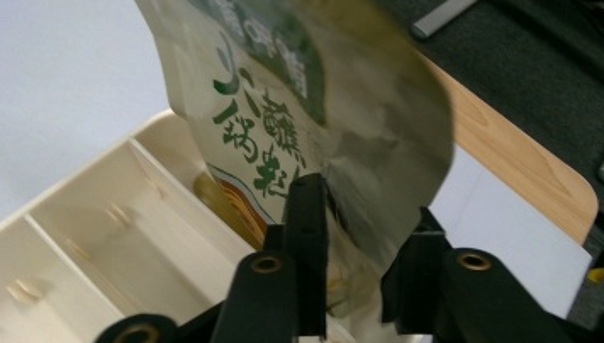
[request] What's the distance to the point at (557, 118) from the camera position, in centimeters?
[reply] Roughly 124.7 cm.
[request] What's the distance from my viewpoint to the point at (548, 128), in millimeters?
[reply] Roughly 1221 mm.
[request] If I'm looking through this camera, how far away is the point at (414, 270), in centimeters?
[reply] Roughly 7.3 cm.
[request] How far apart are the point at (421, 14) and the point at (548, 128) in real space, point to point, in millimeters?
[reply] Roughly 616 mm.
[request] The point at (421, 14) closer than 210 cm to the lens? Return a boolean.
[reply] True
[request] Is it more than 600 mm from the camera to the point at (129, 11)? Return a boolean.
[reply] False
